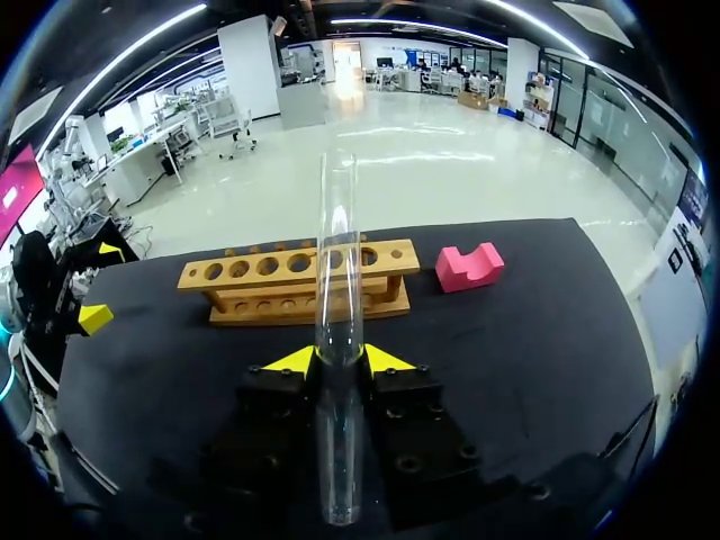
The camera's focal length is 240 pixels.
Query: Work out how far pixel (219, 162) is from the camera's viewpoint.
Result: 2.74 m
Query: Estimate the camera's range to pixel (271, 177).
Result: 2.25 m
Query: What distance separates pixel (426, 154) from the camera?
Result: 2.41 m
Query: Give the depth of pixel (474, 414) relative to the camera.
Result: 0.17 m
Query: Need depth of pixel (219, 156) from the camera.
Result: 2.86 m
